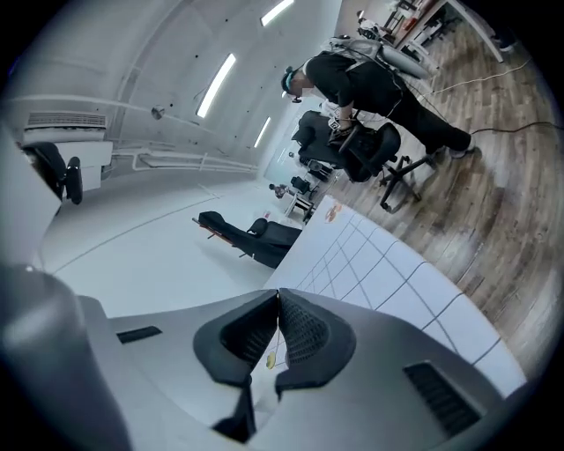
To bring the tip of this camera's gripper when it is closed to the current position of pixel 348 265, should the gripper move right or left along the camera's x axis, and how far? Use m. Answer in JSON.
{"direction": "right", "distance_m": 0.163}

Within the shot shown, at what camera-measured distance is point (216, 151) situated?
3809 mm

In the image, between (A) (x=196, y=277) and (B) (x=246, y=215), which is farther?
(B) (x=246, y=215)

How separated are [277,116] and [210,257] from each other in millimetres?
5466

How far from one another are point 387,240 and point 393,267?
5.6cm

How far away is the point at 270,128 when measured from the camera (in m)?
4.577

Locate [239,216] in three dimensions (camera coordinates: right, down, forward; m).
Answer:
(-0.724, -0.095, 2.247)

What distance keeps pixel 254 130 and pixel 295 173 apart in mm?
2403

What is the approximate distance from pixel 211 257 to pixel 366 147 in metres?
1.719

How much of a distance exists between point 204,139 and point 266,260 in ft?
12.544

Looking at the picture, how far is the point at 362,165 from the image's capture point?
3.365 feet

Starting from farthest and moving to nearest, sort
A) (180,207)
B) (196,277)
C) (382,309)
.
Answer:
(180,207) > (196,277) > (382,309)

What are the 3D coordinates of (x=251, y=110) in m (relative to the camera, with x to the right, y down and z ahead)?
(-1.082, -4.113, 4.007)

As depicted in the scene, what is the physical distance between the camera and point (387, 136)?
75.6 cm

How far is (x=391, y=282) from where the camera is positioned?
0.515 ft

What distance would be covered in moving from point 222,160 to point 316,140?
2.608 meters

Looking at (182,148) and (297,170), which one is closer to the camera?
(182,148)

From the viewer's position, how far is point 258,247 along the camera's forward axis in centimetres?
122.2

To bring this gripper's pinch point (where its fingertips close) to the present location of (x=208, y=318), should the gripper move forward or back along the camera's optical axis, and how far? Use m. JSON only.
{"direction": "back", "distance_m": 0.046}

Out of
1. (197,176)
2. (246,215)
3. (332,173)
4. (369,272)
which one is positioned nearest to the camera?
(369,272)

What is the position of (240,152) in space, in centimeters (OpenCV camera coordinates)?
(-167.1, -282.9, 497.2)

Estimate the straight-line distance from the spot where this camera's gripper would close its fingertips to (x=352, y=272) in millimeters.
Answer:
226

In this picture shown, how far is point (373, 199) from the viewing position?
4.681ft

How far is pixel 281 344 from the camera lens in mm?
319

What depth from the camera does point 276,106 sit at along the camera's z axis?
416.2 cm

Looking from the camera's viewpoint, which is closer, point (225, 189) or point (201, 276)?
point (201, 276)

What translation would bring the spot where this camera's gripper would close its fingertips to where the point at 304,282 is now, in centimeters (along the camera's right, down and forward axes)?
(9.0, 16.1, 33.5)
